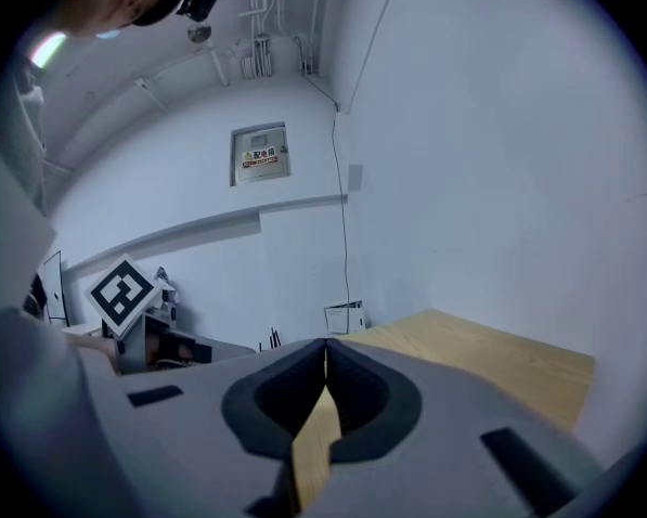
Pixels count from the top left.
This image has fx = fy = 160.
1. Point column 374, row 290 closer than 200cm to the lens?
yes
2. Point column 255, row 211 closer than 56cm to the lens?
no
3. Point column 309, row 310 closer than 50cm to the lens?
no
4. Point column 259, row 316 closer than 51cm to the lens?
no
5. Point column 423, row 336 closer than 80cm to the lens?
yes
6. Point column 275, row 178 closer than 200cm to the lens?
yes
